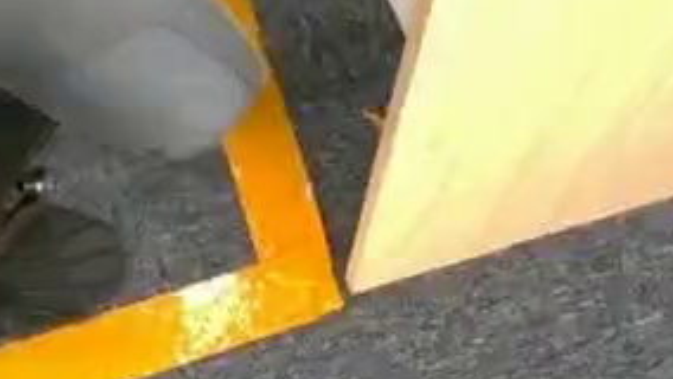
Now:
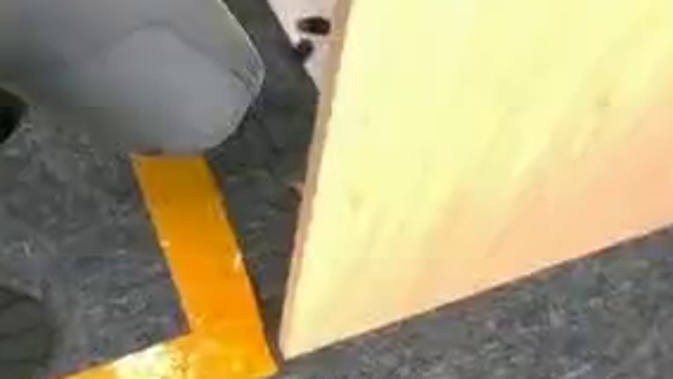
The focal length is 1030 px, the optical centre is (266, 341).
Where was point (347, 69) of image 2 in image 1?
[438, 12]
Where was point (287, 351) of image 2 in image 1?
[355, 286]
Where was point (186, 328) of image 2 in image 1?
[254, 257]
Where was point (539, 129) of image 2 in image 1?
[628, 73]
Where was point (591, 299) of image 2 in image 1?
[666, 245]
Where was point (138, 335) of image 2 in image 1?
[207, 262]
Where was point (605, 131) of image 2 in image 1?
out of view
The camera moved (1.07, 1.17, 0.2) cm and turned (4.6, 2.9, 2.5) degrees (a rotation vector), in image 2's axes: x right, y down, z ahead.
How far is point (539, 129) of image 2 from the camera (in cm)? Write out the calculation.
Same point in image 1: (628, 73)
Lens distortion: small
Corrected for the turn = (628, 73) rotated by (-4.6, -2.9, -2.5) degrees = (555, 149)
Parallax in y = 149 − 129 = 20 px
Pixels from centre = 149 − 341 = -192 px
Depth = (focal length × move down − pixels from centre × move ahead) ÷ parallax = (1030 × 1.17 − (-192) × 0.2) ÷ 20 = (1205.1 − (-38.4)) ÷ 20 = 1243.5 ÷ 20 = 62.2 cm
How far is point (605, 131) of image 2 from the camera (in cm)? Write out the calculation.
Same point in image 1: out of view, so can't triangulate
Depth ≈ 66.2 cm
